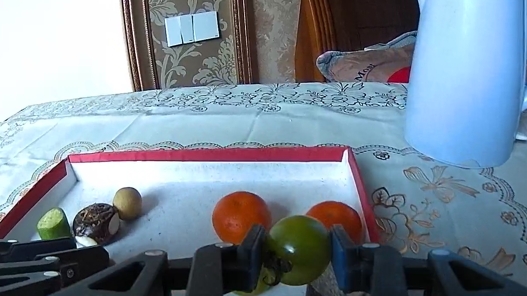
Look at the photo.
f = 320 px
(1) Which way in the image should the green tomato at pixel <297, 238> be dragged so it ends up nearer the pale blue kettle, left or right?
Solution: right
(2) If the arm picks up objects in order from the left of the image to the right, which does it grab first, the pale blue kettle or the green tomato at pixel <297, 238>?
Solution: the green tomato
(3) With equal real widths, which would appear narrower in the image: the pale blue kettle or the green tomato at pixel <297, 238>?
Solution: the pale blue kettle
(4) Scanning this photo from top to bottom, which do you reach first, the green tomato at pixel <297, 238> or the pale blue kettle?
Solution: the pale blue kettle
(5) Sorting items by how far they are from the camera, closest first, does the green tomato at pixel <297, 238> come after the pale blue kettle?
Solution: no
